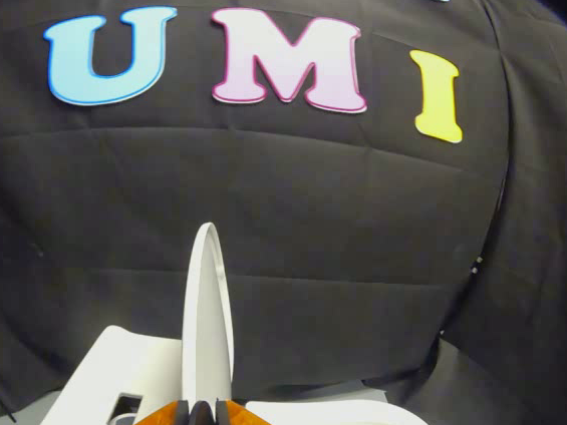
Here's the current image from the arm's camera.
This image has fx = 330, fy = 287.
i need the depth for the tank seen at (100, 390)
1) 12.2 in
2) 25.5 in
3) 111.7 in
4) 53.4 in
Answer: 1) 12.2 in
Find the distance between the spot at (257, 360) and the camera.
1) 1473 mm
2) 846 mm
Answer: 2) 846 mm
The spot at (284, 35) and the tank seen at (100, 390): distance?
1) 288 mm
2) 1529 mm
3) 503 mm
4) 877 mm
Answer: 4) 877 mm
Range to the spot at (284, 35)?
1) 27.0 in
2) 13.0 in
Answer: 1) 27.0 in
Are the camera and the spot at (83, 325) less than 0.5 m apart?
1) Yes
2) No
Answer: 2) No
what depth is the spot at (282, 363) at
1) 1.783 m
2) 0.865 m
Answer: 2) 0.865 m
